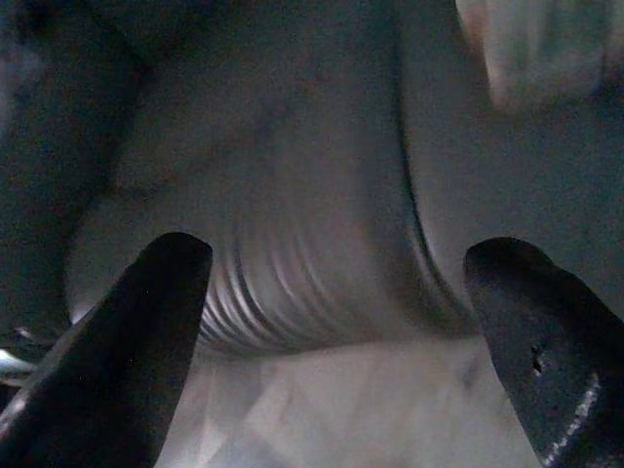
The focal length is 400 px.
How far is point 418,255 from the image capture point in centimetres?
28.8

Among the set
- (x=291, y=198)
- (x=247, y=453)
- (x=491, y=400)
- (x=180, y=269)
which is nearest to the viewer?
(x=180, y=269)

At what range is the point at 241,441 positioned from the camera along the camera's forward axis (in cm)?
85.3

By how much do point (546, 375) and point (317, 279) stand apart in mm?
274

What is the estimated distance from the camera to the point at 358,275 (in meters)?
0.315

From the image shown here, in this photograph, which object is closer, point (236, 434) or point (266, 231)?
point (266, 231)

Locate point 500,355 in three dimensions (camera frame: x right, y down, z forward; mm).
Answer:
(40, 26, 85)

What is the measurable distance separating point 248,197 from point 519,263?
34.5 centimetres

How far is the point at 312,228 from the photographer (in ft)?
1.117

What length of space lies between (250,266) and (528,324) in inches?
12.94

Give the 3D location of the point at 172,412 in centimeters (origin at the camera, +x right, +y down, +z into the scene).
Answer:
(-2.9, 3.5, 7.8)

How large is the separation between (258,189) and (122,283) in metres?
0.332

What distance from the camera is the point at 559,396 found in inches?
2.55

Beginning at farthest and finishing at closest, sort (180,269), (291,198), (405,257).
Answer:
(291,198), (405,257), (180,269)

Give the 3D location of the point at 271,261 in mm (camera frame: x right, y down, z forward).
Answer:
(-42, 25, 368)

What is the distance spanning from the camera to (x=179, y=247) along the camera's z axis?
8.8 cm

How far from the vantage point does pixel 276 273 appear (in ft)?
1.196

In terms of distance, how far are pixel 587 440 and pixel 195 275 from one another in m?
0.076

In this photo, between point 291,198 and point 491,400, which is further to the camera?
point 491,400

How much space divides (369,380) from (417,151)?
51.9cm

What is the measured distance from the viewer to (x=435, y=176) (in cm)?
28.1

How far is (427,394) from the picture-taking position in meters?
0.625
